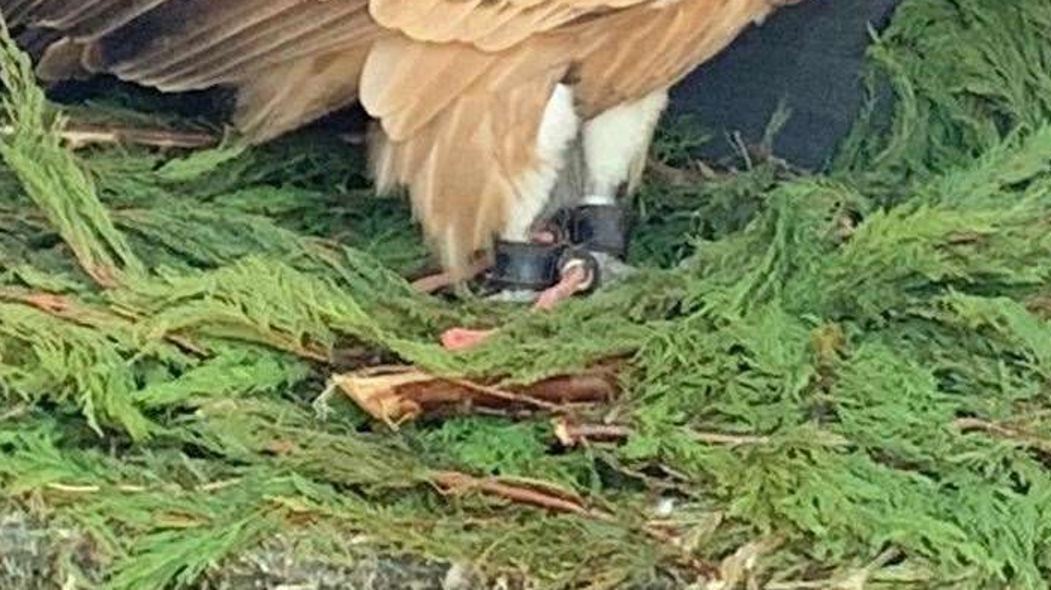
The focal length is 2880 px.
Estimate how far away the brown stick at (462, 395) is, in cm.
221.7
